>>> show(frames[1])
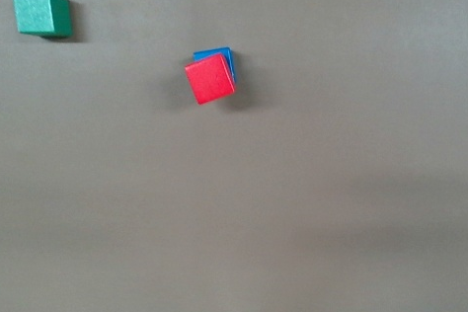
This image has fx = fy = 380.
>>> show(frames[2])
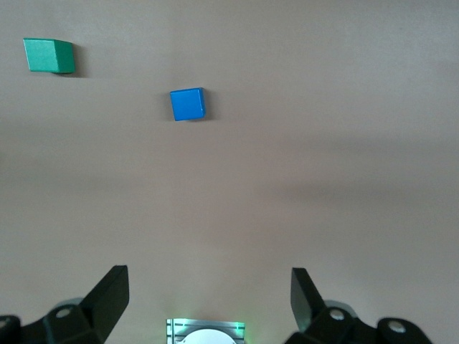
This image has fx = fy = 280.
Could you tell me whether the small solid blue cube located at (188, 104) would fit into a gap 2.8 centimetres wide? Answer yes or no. no
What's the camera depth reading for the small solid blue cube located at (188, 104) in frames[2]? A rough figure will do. 47 centimetres
